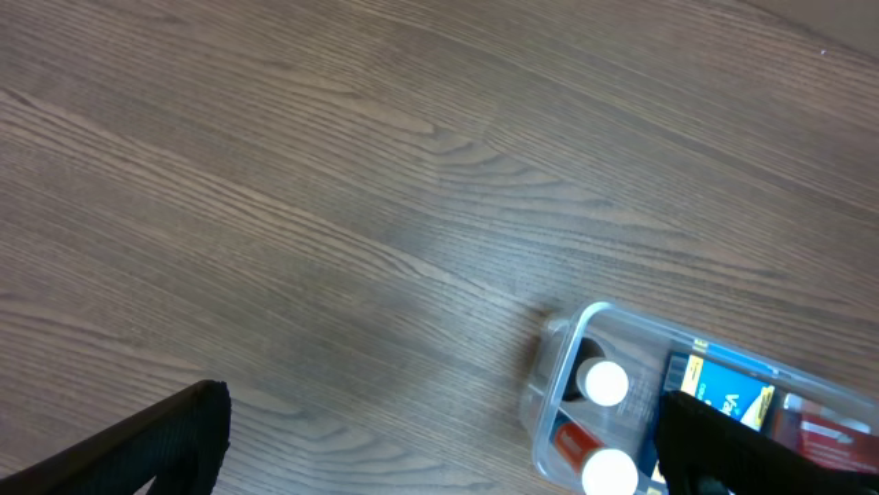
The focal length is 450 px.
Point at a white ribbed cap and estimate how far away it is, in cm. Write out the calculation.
Pixel: (602, 468)
Edge pixels: (583, 471), (636, 471)
Apparent span = 636 - 583 = 53 px
Actual span ≈ 3.3 cm
Depth = focal length · actual span / apparent span = 450 · 3.3 / 53 = 28.0 cm
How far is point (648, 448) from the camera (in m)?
0.40
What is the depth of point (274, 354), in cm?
39.2
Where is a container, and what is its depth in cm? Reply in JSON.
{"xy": [657, 349], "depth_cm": 42.0}
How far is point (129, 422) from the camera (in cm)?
7.2
